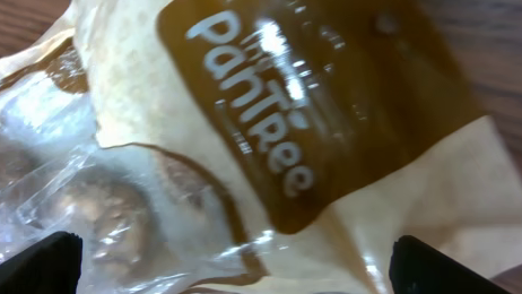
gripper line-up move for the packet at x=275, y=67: right: 1 cm and up: 4 cm
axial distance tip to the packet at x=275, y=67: 2 cm
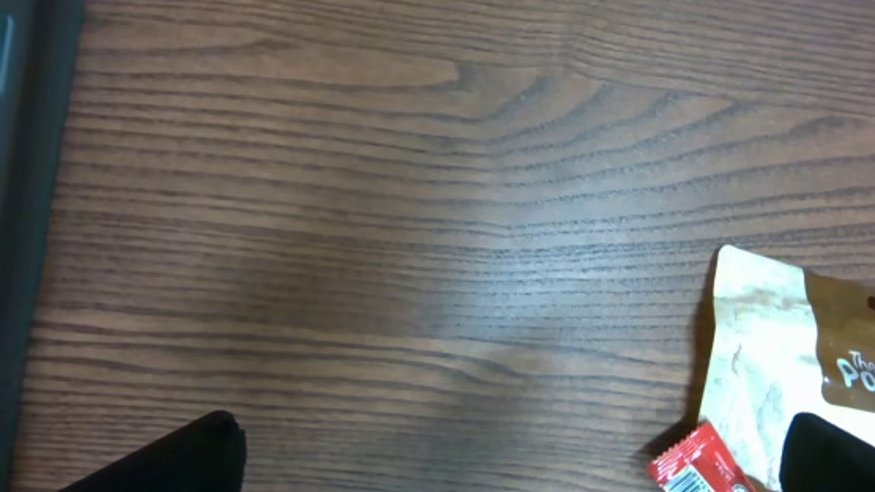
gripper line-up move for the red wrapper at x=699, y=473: right: 8 cm and down: 10 cm
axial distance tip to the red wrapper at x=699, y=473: 8 cm
